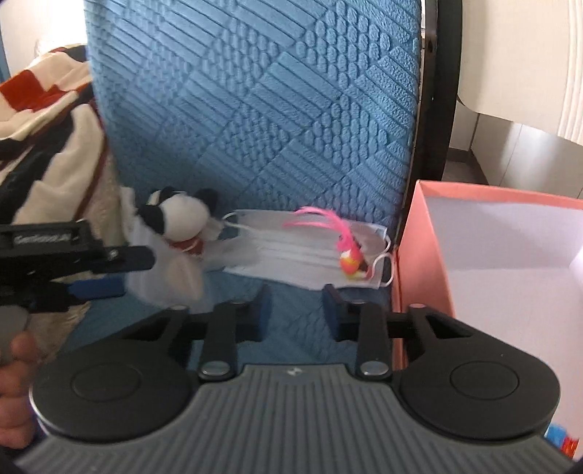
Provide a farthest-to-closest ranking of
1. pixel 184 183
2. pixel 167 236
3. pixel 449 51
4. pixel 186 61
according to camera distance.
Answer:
1. pixel 184 183
2. pixel 167 236
3. pixel 186 61
4. pixel 449 51

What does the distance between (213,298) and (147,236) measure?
0.097 m

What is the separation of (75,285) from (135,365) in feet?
0.643

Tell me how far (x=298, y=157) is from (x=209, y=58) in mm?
127

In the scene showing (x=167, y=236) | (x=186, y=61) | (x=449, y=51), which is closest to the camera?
(x=449, y=51)

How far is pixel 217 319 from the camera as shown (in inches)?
3.09

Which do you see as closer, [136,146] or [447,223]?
[447,223]

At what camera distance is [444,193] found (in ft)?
0.660

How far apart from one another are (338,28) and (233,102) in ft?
0.380

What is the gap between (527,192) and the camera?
18.8 centimetres

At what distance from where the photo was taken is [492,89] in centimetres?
15.8

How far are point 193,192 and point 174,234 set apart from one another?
0.075m

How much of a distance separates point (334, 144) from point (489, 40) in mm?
170

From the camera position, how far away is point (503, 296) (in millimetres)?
237

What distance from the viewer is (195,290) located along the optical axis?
10.03 inches

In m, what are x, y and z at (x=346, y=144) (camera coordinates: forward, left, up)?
(0.227, -0.041, 0.072)

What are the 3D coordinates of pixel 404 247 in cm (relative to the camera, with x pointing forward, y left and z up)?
(23.8, -9.8, -1.9)

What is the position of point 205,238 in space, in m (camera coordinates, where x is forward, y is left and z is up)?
(0.305, 0.110, -0.014)

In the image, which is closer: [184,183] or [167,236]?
[167,236]

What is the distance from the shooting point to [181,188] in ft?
1.021

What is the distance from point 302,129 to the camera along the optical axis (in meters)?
0.229

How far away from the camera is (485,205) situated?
20.3cm

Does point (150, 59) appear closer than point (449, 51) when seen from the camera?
No
